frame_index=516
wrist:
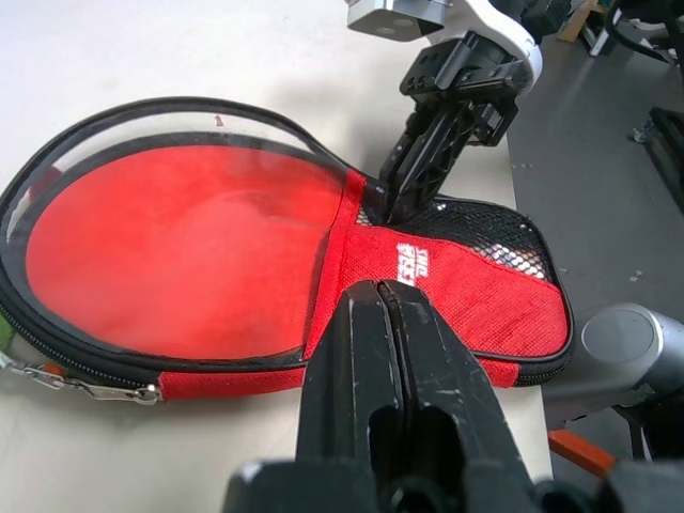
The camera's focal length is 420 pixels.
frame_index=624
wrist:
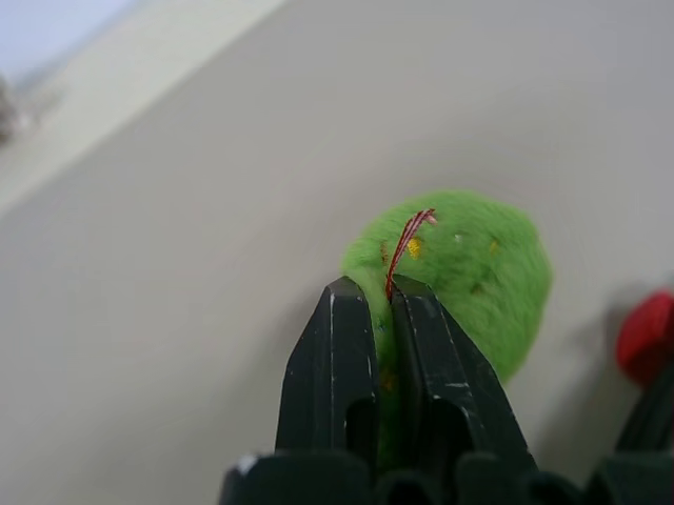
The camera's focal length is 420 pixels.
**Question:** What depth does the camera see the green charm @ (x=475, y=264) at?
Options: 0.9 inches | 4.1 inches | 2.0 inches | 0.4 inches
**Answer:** 4.1 inches

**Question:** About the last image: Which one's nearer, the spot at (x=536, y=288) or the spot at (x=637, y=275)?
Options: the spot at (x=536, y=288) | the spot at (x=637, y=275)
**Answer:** the spot at (x=536, y=288)

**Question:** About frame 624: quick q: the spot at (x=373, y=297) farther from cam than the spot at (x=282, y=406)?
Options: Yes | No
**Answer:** Yes

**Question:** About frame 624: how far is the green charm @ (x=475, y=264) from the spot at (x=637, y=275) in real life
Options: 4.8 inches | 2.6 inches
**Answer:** 2.6 inches

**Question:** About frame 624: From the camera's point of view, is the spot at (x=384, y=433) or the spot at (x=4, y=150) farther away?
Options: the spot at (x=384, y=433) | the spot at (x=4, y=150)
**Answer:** the spot at (x=4, y=150)

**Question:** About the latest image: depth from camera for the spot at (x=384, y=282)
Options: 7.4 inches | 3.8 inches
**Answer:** 3.8 inches

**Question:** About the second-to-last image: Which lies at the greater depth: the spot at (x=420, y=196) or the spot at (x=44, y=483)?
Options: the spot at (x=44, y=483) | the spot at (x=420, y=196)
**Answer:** the spot at (x=420, y=196)

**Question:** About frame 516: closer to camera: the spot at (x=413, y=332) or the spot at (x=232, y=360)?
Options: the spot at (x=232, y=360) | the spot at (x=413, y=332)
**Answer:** the spot at (x=413, y=332)

